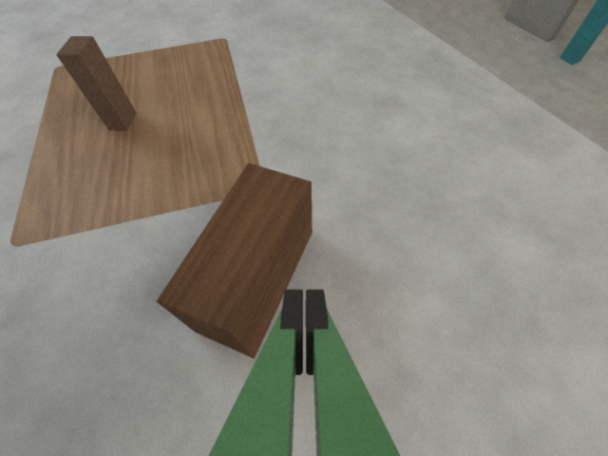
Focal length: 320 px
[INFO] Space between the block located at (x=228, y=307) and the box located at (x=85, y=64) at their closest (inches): 7.0
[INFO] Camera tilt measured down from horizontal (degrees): 58
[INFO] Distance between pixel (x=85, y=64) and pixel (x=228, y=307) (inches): 9.7
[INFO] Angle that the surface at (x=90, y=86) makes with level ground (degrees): 90
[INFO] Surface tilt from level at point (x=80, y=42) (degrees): 1
